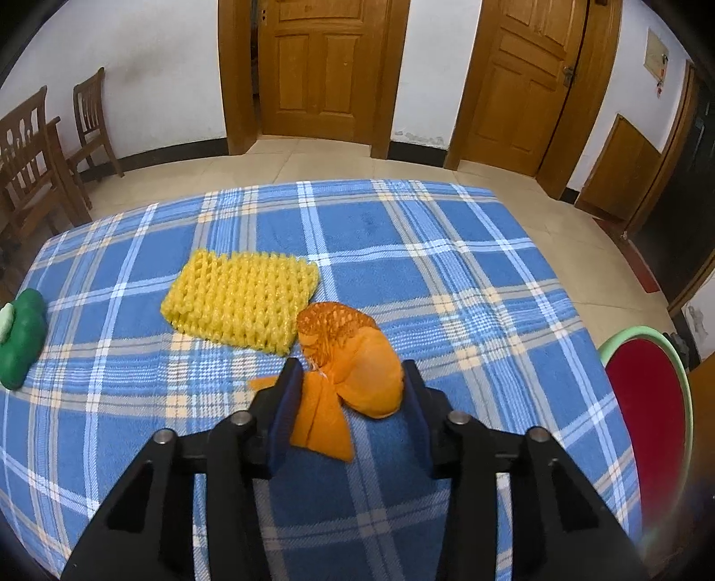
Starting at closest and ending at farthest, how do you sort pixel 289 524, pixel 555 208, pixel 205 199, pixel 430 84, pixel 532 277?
pixel 289 524
pixel 532 277
pixel 205 199
pixel 430 84
pixel 555 208

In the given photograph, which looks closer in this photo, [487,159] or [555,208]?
[555,208]

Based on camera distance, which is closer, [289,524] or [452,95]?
[289,524]

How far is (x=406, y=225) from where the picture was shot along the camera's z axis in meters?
0.20

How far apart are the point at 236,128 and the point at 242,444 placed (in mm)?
1774

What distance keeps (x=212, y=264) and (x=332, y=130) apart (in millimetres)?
1757

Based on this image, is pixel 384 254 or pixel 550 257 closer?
pixel 384 254

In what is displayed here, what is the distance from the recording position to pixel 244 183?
4.080ft

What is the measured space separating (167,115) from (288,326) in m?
1.93

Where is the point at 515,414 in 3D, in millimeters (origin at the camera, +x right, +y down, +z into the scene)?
(84, 62, 117)

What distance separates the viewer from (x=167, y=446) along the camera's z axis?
0.06 meters

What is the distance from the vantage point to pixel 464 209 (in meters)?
0.23

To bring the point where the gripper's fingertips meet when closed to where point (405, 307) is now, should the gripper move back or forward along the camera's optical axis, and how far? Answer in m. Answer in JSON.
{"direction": "forward", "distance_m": 0.023}

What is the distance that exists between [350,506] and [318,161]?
157.2 centimetres

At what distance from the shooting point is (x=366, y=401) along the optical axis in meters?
0.11

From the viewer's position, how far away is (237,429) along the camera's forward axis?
69mm

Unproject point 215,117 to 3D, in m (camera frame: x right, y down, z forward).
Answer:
(-0.829, -1.068, 1.234)

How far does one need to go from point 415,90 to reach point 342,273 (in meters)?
1.47

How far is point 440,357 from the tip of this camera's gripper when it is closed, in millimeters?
46

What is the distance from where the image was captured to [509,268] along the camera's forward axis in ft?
0.60

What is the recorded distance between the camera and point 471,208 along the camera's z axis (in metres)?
0.23

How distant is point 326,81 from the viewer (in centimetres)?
129.5

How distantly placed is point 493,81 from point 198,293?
1913 millimetres

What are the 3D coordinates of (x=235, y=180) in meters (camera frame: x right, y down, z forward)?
(-0.625, -0.609, 1.264)

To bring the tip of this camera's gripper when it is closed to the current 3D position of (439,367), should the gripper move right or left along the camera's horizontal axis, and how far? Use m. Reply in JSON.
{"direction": "right", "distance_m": 0.044}

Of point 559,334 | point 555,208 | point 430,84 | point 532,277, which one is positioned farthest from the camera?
point 555,208

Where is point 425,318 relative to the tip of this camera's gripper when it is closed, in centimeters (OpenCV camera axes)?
(4.0, -2.2, 2.0)
